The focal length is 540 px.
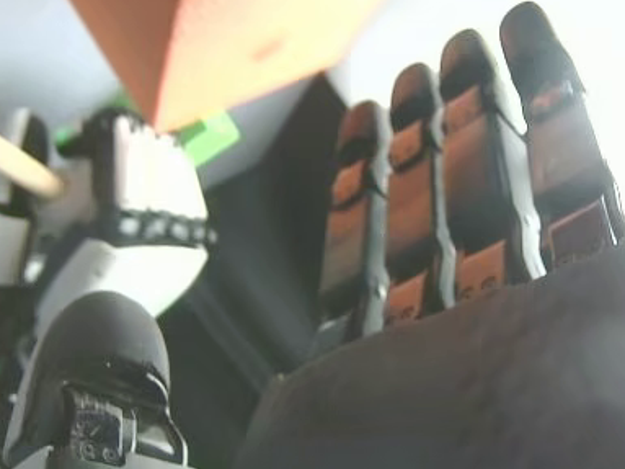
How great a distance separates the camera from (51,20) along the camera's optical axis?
0.32 m

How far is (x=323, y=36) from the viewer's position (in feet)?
0.81

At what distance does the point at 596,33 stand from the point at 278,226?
595 millimetres

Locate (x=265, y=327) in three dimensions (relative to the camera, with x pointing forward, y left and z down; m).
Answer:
(0.922, 0.078, 0.157)

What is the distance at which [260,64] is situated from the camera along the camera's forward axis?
0.24 m

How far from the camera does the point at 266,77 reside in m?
0.26

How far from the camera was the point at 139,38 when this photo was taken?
0.653 feet

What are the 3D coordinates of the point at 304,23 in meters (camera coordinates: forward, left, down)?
(0.222, 0.003, -0.086)

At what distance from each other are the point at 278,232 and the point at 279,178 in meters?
0.10

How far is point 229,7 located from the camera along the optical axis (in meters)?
0.18

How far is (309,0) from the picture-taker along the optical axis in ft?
0.67

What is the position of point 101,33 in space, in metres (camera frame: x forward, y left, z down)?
(0.231, 0.084, -0.081)

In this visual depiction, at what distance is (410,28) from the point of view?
576 millimetres

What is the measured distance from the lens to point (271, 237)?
37.13 inches
